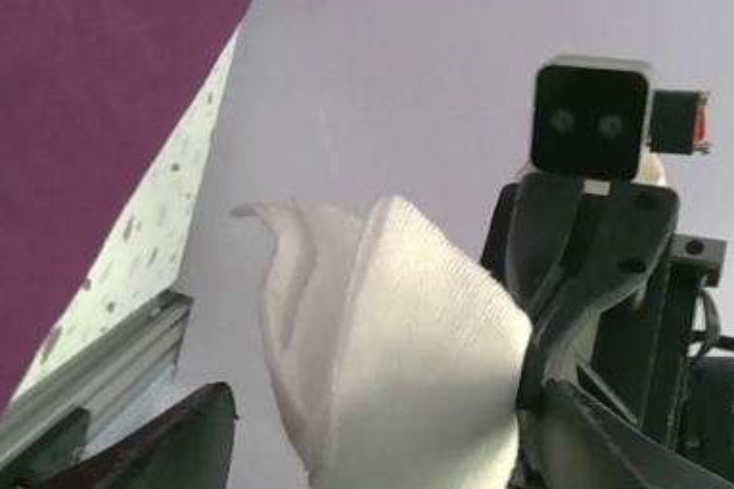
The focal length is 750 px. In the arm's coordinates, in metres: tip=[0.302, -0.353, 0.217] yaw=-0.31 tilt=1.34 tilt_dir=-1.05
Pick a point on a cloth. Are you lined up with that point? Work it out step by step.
Cloth: pixel (393, 338)
Spot straight below the gripper: (388, 390)
Gap right in the picture ≈ 0.012 m
Gap up in the picture ≈ 0.022 m
Picture right, in the arm's axes = (cos(yaw), sin(yaw)) = (cos(-0.31), sin(-0.31)) = (0.952, -0.305)
Picture up, in the arm's axes = (-sin(yaw), cos(yaw)) = (0.305, 0.952)
Move = gap right × picture right + gap up × picture up = 0.012 × (0.952, -0.305) + 0.022 × (0.305, 0.952) = (0.018, 0.017) m
Target = tip + move = (0.302, -0.353) + (0.018, 0.017) = (0.320, -0.336) m
Distance to move = √(0.018² + 0.017²) = 0.025 m
Lined up (within 0.02 m)? 0.025 ≥ 0.02, so no
